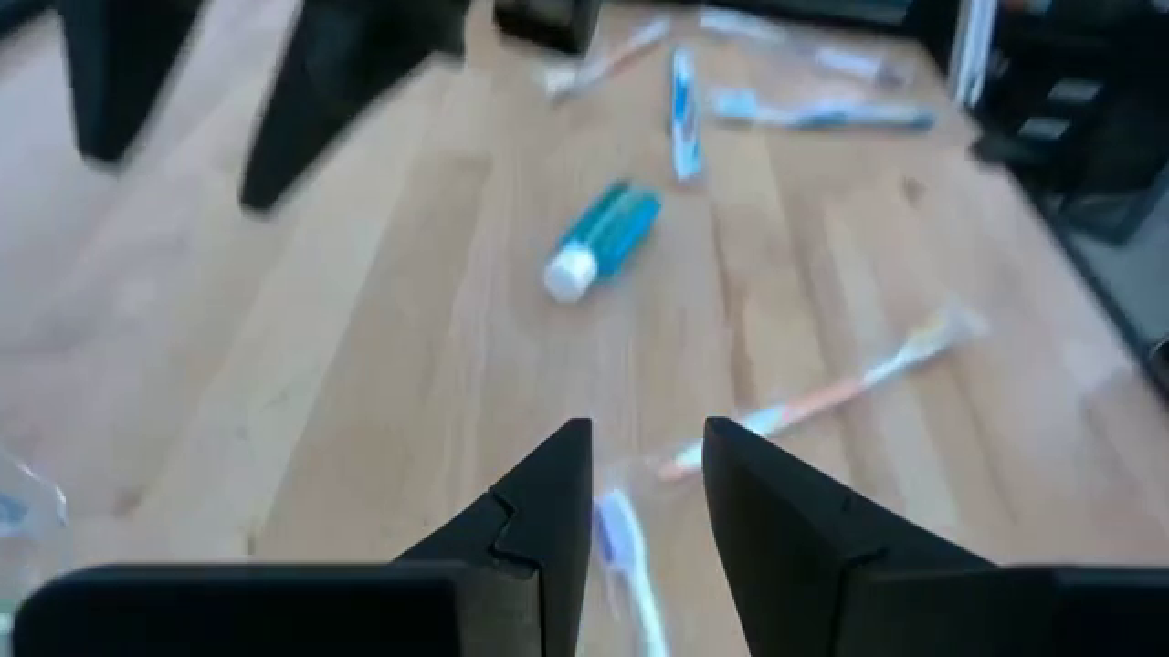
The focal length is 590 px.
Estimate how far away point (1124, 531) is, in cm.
25.5
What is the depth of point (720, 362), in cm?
29.0
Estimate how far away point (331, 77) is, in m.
0.150
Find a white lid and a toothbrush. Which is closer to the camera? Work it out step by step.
White lid: pixel (570, 272), depth ~ 29.4 cm
Toothbrush: pixel (618, 528), depth ~ 23.0 cm
Compare the depths: 23.0 < 29.4
Answer: toothbrush
